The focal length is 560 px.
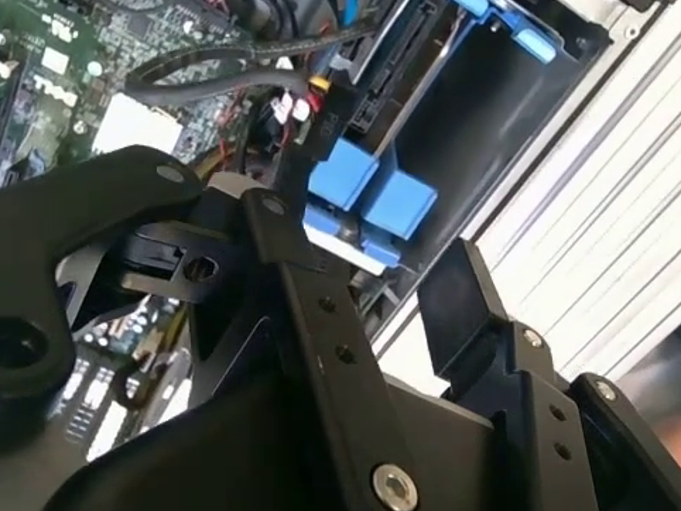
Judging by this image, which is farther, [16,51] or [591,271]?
[591,271]

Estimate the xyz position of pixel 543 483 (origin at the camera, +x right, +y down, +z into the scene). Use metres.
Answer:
(0.029, 0.032, 0.079)

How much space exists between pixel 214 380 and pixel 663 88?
371 mm

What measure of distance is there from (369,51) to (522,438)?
167 millimetres

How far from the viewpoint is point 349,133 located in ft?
0.733

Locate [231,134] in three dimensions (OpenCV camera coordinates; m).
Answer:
(-0.061, -0.068, 0.313)

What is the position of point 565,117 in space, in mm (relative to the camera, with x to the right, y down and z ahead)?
(84, -51, 204)

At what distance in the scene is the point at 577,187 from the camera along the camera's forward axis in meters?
0.399

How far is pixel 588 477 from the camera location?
3.35 inches

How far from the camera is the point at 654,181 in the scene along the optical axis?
0.394 meters

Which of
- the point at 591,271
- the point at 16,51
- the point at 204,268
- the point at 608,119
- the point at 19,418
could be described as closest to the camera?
the point at 19,418

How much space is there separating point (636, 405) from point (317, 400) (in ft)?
2.546

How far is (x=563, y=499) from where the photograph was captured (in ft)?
0.257

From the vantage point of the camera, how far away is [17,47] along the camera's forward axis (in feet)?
1.096

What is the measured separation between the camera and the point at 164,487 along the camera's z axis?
0.062m

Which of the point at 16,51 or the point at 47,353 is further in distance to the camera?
the point at 16,51

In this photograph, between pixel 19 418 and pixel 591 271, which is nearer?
pixel 19 418

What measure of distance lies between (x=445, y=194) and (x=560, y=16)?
0.094 metres

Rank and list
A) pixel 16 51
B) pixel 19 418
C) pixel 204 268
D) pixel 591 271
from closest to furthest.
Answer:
pixel 19 418 → pixel 204 268 → pixel 16 51 → pixel 591 271

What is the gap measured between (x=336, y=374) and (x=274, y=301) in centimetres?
1.9

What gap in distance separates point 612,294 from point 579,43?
30.3 centimetres

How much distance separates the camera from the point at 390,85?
8.40 inches

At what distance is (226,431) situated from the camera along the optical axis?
72mm
